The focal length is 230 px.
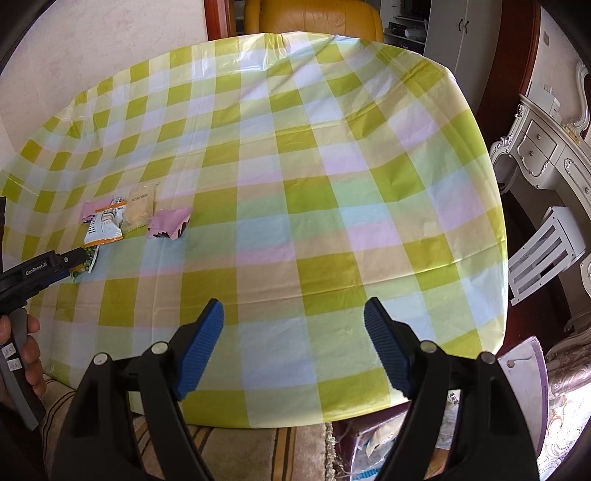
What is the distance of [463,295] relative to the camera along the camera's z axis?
0.613ft

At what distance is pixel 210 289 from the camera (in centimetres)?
19.8

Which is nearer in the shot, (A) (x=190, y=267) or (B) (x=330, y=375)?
(B) (x=330, y=375)

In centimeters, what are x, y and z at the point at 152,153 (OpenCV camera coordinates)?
(-25.8, -16.4, 33.3)

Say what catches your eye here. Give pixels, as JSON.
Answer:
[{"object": "purple-edged box", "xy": [532, 384]}]

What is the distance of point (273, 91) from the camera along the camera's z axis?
14.41 inches

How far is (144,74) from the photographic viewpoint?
1.121 ft

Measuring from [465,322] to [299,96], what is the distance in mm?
422

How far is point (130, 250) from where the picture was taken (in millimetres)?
222

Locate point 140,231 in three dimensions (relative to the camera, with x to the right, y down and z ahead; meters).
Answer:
(-0.192, -0.015, 0.237)

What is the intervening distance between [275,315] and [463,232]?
0.703ft

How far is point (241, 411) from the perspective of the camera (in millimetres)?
140

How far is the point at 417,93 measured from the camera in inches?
8.68

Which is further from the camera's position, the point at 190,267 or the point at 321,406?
the point at 190,267

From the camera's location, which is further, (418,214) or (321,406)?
(418,214)

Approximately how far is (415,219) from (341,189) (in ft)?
0.309

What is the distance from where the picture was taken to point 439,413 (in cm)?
3.9

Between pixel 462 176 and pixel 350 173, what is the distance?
0.142 meters
